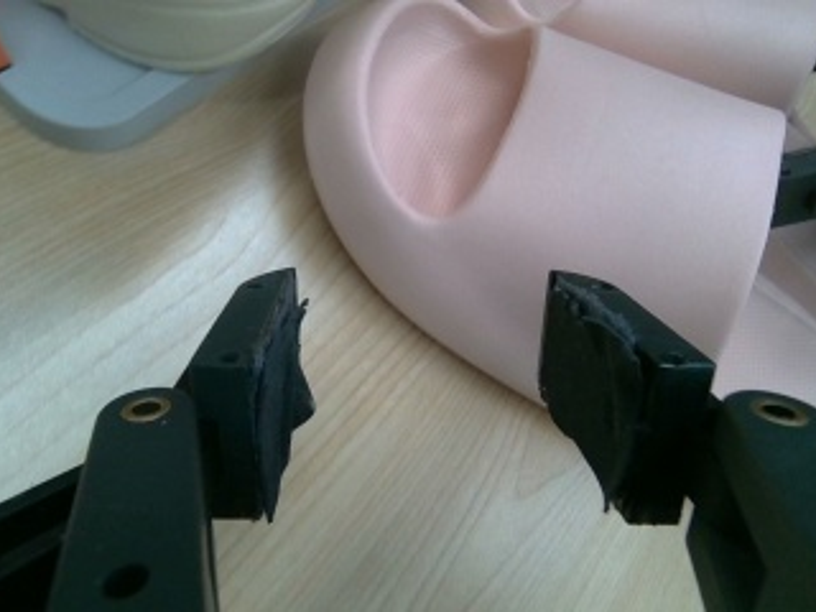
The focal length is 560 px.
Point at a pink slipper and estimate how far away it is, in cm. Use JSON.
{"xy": [518, 156], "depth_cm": 14.8}
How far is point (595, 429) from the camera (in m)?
0.088
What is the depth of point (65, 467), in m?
0.137
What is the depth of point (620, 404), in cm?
8.0
